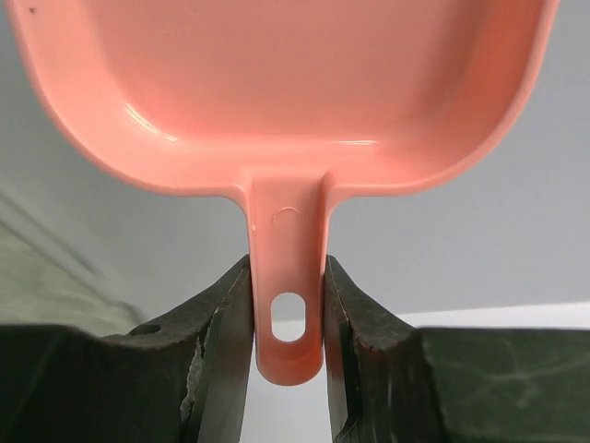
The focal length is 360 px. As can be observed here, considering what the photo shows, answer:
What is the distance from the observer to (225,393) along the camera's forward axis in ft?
0.285

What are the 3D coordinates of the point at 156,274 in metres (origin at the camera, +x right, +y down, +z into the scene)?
(-0.225, 0.085, 0.558)

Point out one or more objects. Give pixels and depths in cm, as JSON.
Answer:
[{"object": "pink dustpan", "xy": [286, 83], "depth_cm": 12.4}]

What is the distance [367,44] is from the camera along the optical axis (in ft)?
0.385

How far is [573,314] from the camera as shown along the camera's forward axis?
47.0 cm

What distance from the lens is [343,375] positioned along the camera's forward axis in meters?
0.061

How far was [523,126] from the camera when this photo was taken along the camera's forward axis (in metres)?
0.311

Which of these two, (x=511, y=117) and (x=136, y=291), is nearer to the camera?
(x=511, y=117)

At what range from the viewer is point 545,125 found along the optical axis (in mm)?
307

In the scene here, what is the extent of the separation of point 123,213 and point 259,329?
0.395 meters

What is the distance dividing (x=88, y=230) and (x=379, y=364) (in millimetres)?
553

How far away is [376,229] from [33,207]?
0.446 m

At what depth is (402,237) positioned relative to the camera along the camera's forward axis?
16.50 inches

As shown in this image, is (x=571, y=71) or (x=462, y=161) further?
(x=571, y=71)

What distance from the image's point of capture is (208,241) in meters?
0.478

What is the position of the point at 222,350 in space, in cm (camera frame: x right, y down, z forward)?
(-1.8, 3.0, 8.4)

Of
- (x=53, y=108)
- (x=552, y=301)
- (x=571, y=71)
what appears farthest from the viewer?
(x=552, y=301)

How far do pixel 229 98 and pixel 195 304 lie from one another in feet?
0.237
